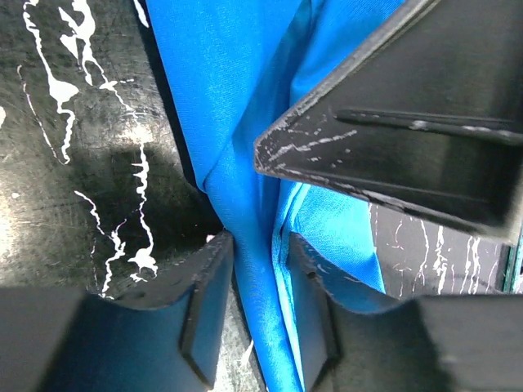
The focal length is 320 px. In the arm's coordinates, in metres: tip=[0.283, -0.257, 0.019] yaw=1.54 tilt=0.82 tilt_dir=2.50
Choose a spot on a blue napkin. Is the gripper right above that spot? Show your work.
Blue napkin: pixel (242, 59)
Going straight down, the gripper lands at: (258, 240)
Error right in the image: about -0.010 m
Error up in the image: about 0.078 m
Image right, in the arm's axes = (cos(yaw), sin(yaw)) = (cos(1.54), sin(1.54)) = (0.031, 1.000)
Image up, in the arm's axes = (-sin(yaw), cos(yaw)) = (-1.000, 0.031)
Move = error right * image right + error up * image up = -0.010 * (0.031, 1.000) + 0.078 * (-1.000, 0.031) = (-0.078, -0.008) m
Goal = tip + move = (0.283, -0.257) + (-0.078, -0.008) = (0.205, -0.265) m
Distance to move = sqrt((-0.078)^2 + (-0.008)^2) = 0.078 m
Lined up (within 0.02 m)? 0.078 >= 0.02, so no
